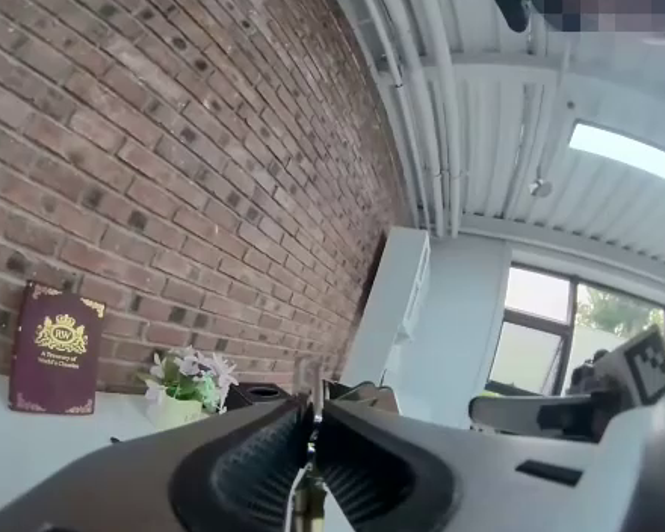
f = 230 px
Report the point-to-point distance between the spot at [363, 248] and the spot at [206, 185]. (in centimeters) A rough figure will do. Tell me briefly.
Roughly 105 cm in a straight line.

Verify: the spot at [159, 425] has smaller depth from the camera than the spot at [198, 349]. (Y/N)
Y

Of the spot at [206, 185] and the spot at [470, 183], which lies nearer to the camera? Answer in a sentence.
The spot at [206, 185] is closest.

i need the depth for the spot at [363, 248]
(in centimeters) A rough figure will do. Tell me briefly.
About 143 cm from the camera.

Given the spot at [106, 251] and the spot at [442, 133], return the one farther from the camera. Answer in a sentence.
The spot at [442, 133] lies farther out.

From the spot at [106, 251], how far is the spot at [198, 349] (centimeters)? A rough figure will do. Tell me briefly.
Roughly 37 cm in a straight line.

